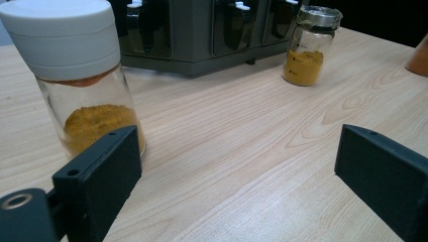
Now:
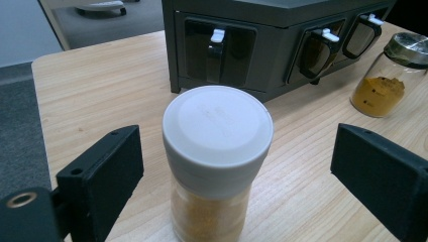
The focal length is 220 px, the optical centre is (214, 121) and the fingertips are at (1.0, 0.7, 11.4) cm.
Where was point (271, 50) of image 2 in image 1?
[186, 15]
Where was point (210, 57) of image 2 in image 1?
[131, 29]
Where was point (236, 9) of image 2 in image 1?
out of view
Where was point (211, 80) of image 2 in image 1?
[135, 49]
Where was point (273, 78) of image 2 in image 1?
[196, 47]
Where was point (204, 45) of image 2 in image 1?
[122, 17]
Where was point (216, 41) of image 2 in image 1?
[133, 7]
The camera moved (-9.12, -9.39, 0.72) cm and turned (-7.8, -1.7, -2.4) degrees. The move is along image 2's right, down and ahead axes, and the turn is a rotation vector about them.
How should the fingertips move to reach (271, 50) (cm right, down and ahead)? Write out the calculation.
Match in image 1: (186, 15)
Lens distortion: small
Without the rotation = (186, 15) rotated by (7.8, 1.7, 2.4) degrees = (196, -25)
Shift in x = 196 - 271 = -75 px
Pixels from centre = 196 - 214 = -18 px
Depth = (focal length · move right - pixels from centre · move ahead) / shift = (220 · (-9.12) - (-18) · 0.72) / (-75) = (-2006.4 - (-12.96)) / (-75) = -1993.44 / (-75) = 26.6 cm
Right of the camera = (x - centre x) · depth / focal length = (271 - 214) · 26.6 / 220 = 6.9 cm
Down from the camera = (y - centre y) · depth / focal length = (50 - 121) · 26.6 / 220 = -8.6 cm
From the fingertips = (right, down, depth) - fingertips = (6.9, -8.6, 26.6) - (1.0, 0.7, 11.4) = (5.9, -9.3, 15.2) cm
Is that point where the fingertips would close? no
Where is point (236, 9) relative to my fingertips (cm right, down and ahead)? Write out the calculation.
Match in image 1: out of view, so can't triangulate
Estimated depth ≈ 23.3 cm
Right of the camera ≈ 2.4 cm
Down from the camera ≈ -12.0 cm
From the fingertips = (right, down, depth) - fingertips = (2.4, -12.0, 23.3) - (1.0, 0.7, 11.4) = (1.4, -12.7, 11.9) cm
Is that point where the fingertips would close? no
